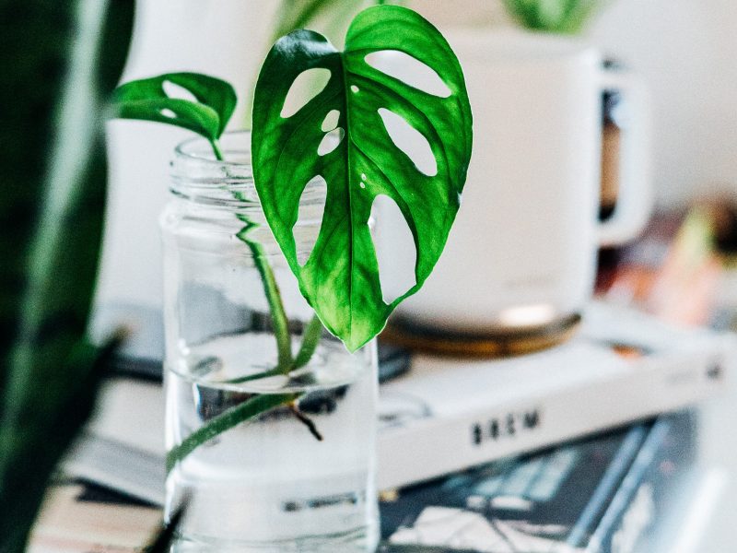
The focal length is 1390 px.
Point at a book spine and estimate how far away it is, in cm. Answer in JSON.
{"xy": [549, 416], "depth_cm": 54.4}
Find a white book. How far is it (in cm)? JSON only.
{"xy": [462, 405], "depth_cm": 53.0}
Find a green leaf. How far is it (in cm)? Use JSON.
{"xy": [356, 158], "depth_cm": 38.1}
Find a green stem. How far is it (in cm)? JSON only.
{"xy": [283, 355], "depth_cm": 42.5}
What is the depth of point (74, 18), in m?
0.328
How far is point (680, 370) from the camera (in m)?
0.578
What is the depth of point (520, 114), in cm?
56.2
